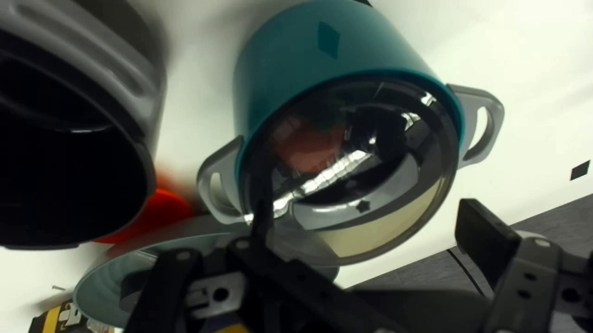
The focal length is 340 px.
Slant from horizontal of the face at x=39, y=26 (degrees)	7
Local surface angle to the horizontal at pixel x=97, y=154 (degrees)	87
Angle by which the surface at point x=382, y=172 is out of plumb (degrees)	76
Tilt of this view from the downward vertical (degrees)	49
